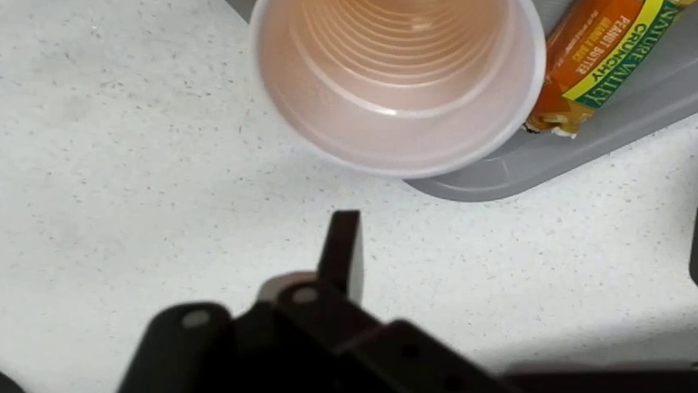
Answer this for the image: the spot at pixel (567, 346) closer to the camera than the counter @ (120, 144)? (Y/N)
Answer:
N.
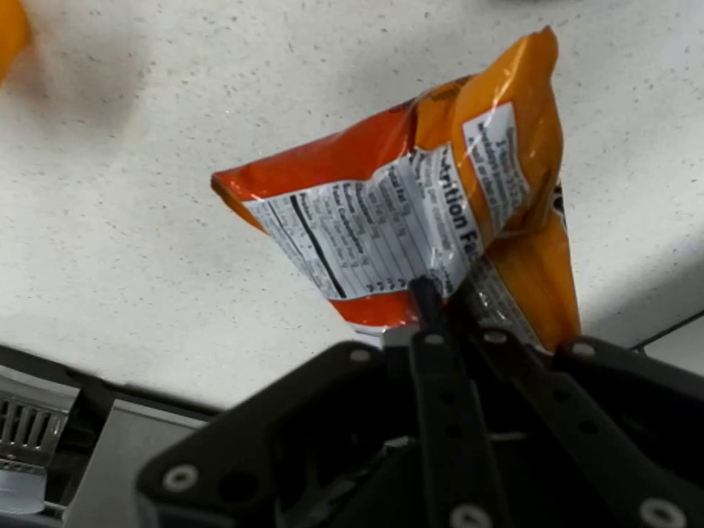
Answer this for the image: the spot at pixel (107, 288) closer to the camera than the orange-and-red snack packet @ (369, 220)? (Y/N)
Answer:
N.
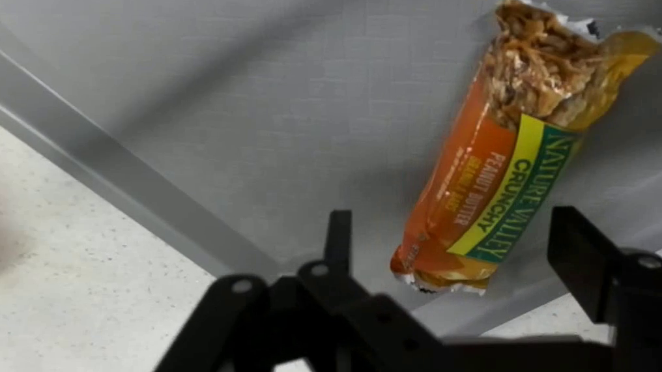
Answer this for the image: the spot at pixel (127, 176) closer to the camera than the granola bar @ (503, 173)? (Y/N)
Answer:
N.
